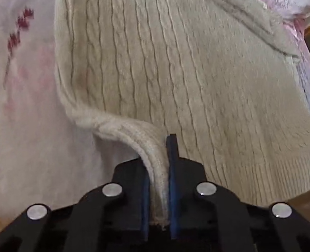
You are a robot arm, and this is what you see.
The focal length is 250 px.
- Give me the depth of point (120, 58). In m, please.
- 0.172 meters
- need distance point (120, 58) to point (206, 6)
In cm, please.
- 18.3 centimeters
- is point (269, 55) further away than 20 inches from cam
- no
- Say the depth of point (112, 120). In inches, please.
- 4.9 inches
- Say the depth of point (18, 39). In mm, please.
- 132 millimeters
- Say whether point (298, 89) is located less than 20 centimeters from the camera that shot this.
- no
